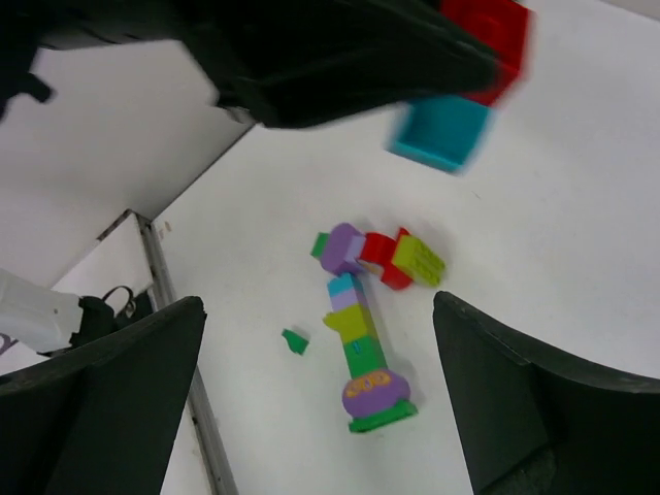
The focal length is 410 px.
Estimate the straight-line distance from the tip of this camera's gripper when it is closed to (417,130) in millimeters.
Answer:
78

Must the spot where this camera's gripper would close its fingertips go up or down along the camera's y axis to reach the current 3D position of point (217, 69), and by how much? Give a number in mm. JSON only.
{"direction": "up", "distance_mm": 84}

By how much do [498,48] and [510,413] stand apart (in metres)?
0.12

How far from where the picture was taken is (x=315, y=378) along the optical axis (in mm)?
471

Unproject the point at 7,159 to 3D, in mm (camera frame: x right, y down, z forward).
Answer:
(-514, -145, 638)

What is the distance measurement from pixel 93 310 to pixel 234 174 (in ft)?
1.00

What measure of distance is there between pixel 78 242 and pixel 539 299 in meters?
0.81

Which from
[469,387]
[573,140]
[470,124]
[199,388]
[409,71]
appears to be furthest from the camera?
[199,388]

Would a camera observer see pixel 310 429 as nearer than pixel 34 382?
No

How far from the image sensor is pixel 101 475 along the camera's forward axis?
8.3 centimetres

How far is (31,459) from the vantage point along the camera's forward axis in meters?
0.07

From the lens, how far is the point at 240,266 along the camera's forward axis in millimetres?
600

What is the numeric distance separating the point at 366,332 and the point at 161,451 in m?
0.33

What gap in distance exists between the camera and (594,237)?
38.6cm

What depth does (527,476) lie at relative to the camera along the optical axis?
0.08 meters

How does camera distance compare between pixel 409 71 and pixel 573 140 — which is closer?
pixel 409 71

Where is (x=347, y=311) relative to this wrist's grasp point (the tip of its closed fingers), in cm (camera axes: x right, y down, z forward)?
(2.2, 4.8, 30.0)

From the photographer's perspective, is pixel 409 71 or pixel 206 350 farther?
pixel 206 350

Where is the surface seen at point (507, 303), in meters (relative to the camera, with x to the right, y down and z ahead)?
(0.174, 0.053, 0.401)

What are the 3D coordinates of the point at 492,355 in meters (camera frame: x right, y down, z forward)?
(0.037, 0.024, 0.094)

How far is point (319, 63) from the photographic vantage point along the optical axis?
0.14m

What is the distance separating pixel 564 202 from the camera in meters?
0.41

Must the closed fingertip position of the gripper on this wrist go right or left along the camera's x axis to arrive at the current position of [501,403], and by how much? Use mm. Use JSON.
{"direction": "right", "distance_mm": 43}

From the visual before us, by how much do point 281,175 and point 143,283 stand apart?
0.960ft

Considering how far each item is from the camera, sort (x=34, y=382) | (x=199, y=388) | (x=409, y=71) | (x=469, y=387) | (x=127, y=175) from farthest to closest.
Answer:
(x=127, y=175)
(x=199, y=388)
(x=409, y=71)
(x=469, y=387)
(x=34, y=382)

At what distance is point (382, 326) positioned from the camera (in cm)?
45.7

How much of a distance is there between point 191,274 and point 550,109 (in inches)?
21.47
